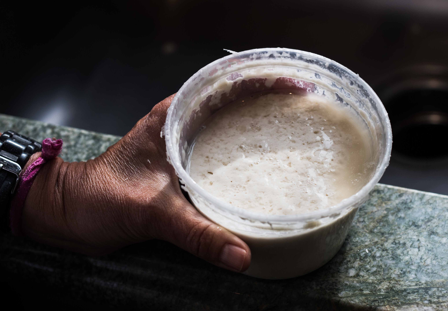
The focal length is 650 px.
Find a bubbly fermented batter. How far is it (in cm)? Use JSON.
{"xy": [282, 153], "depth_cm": 33.7}
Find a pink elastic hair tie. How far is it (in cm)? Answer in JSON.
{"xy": [28, 181], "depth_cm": 37.2}
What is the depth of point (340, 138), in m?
0.344
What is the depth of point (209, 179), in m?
0.334
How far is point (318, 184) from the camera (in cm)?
32.3
